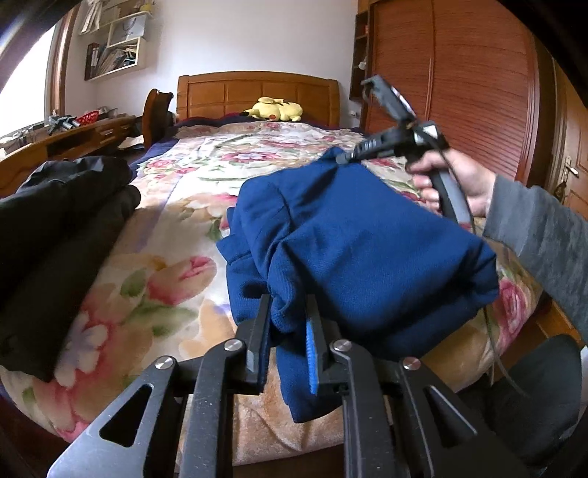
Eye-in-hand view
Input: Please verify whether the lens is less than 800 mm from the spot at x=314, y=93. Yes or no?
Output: no
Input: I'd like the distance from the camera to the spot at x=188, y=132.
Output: ~1177 mm
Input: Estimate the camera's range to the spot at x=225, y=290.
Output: ~200 mm
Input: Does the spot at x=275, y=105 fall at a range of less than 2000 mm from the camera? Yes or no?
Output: yes
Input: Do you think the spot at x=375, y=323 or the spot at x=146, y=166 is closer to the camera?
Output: the spot at x=375, y=323
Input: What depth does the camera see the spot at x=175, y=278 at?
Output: ~210 mm
